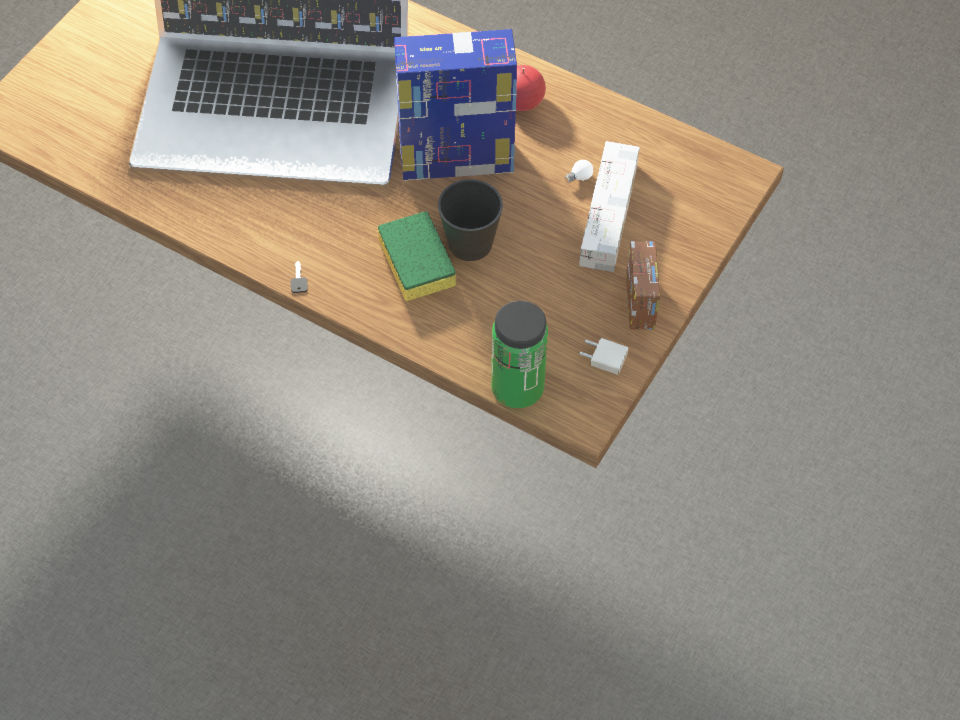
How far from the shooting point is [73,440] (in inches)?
124.34

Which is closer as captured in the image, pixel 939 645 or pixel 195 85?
pixel 195 85

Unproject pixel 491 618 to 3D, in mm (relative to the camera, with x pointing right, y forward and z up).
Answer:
(20, 2974, -441)

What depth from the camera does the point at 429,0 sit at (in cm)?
374.9

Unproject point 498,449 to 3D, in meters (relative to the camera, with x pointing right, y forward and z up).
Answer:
(0.033, 3.152, -0.162)

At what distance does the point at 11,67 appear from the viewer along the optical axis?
3640 mm

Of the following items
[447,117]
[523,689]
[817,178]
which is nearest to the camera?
[447,117]

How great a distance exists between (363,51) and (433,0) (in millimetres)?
1393

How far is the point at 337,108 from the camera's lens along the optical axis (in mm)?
2345

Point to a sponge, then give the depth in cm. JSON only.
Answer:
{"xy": [416, 255], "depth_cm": 219.3}

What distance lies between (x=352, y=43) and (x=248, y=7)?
0.487ft

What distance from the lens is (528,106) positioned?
233.2 cm

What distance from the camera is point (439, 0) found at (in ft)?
12.301

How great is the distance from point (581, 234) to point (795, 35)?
5.360 feet

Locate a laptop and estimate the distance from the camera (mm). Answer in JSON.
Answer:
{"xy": [273, 91], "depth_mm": 2362}

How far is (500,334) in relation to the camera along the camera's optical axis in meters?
1.992

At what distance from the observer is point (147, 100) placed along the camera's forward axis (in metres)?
2.353

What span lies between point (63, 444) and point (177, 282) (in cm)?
39.8

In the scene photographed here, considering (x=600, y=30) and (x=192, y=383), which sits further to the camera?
(x=600, y=30)
